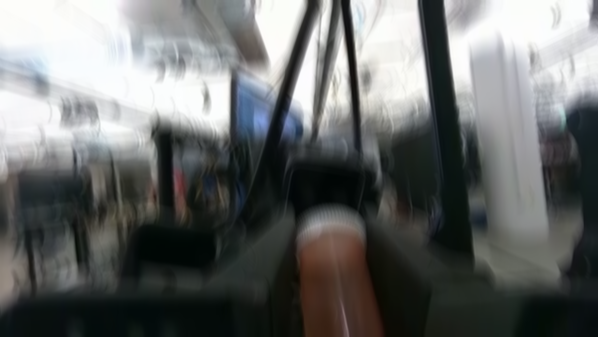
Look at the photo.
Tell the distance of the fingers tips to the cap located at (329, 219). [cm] 1.4cm away.
